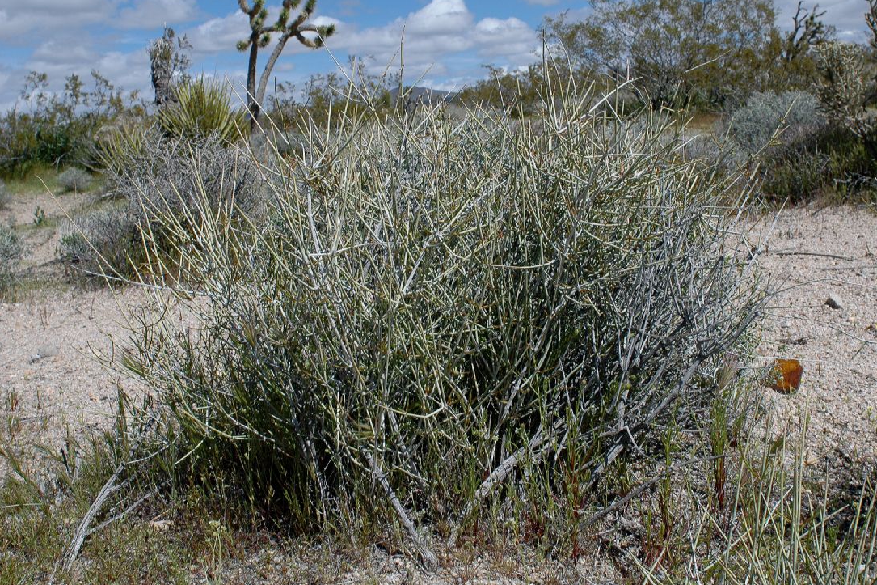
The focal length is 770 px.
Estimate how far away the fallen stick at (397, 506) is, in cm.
239.6
